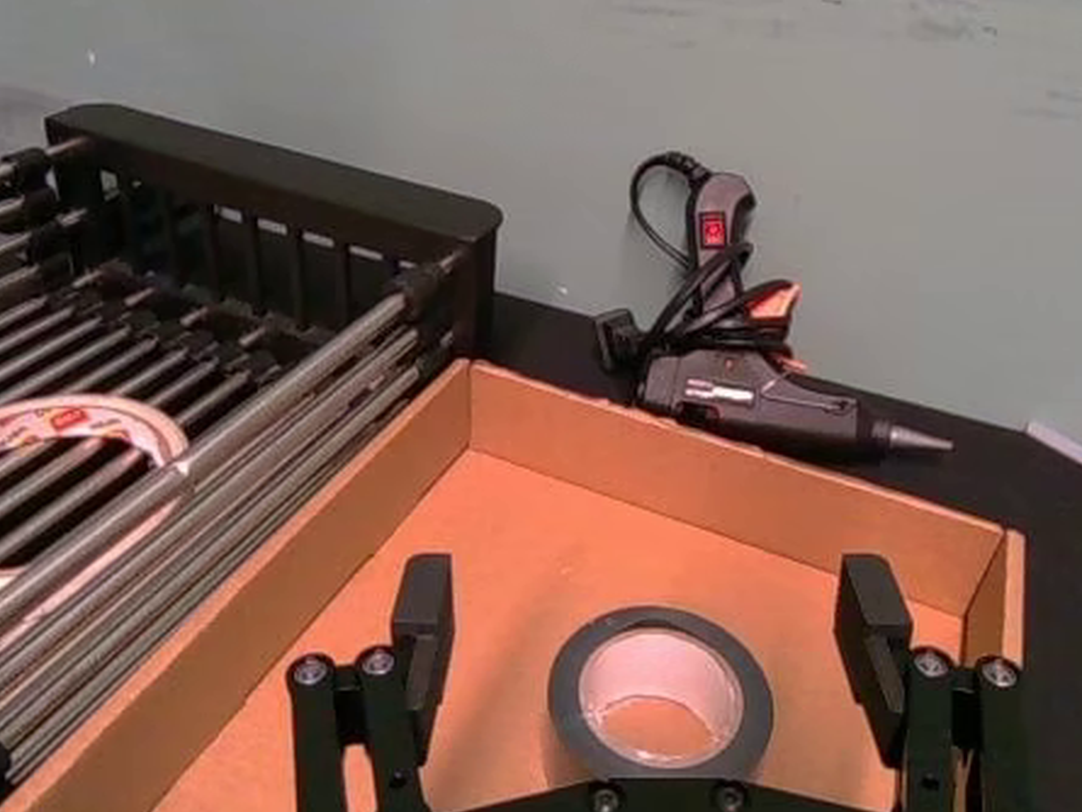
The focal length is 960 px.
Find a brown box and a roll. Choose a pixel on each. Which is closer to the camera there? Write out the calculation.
Brown box: pixel (572, 506), depth ≈ 34.9 cm
Roll: pixel (660, 694), depth ≈ 27.7 cm
Compare the depths: 27.7 < 34.9
Closer: roll
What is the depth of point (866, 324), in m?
0.42
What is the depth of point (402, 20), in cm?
43.9
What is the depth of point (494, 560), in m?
0.32
